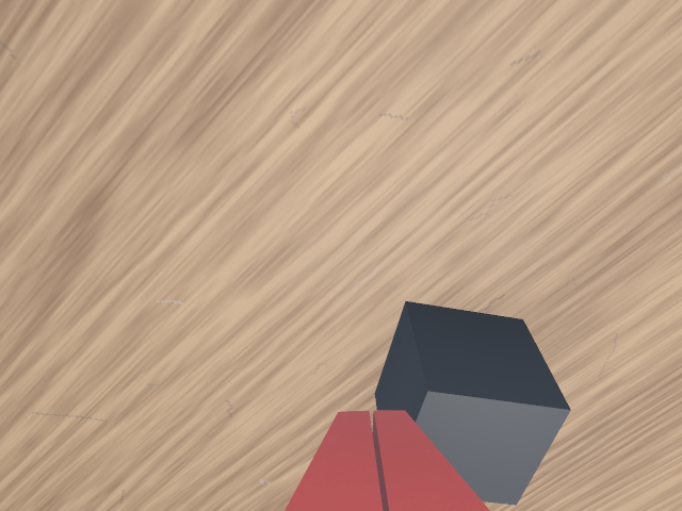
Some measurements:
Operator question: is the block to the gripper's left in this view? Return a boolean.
false
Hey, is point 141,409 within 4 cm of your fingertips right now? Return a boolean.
false
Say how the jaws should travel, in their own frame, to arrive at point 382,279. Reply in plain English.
Using the gripper's own axes, the move from the fingertips to point 382,279 is 0.6 cm right, 1.2 cm up and 3.7 cm forward.
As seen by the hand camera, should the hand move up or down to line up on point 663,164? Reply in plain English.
In the camera picture, the jaws need to travel toward point 663,164 by going up.
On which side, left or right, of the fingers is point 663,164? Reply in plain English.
In the photo, point 663,164 is found to the right of the gripper.
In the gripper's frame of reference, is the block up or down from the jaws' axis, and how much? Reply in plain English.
Viewed through the wrist-mounted camera, the block is displaced vertically from the gripper's boresight by 0.2 cm up.
